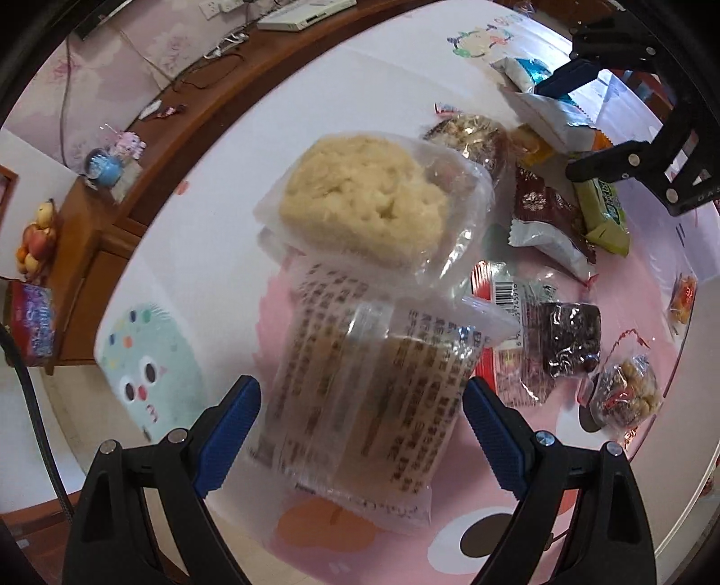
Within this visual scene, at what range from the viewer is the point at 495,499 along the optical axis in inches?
4.57

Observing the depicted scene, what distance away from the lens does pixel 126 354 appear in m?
0.147

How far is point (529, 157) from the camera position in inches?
4.66

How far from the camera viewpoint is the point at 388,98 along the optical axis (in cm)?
15.0

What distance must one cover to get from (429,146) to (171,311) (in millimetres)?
172

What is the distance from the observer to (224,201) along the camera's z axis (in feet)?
0.495

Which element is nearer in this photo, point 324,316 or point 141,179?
point 324,316

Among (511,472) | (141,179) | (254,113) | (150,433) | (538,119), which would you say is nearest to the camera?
(511,472)

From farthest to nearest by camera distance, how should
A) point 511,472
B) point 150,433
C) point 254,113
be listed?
point 254,113 → point 150,433 → point 511,472

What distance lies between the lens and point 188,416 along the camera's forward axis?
5.41 inches

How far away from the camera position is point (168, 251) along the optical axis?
152mm

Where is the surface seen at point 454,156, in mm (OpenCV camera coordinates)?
(43, -67, 106)

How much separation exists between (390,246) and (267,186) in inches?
3.86

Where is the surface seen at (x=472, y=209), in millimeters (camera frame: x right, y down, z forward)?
(44, -36, 95)

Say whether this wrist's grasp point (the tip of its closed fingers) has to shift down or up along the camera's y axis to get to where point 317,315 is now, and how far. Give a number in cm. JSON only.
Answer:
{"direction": "up", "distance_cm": 3.1}

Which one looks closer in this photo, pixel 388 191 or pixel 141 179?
pixel 388 191

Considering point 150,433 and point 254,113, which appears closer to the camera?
point 150,433

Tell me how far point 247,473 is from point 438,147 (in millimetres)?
200

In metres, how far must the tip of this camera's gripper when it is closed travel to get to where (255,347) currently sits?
0.056

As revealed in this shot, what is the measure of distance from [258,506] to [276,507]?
0.043ft

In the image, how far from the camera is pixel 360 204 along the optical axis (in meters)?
0.101

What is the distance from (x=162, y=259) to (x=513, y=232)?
0.684 feet

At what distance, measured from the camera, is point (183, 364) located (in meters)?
0.141

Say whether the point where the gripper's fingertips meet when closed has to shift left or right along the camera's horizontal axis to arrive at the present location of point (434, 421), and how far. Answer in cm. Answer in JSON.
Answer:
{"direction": "right", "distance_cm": 2.7}

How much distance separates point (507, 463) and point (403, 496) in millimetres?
42

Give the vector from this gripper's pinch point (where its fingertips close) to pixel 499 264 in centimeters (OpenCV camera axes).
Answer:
(7.4, -5.6, 0.1)

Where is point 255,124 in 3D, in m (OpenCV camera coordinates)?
(-0.074, -0.129, 0.157)
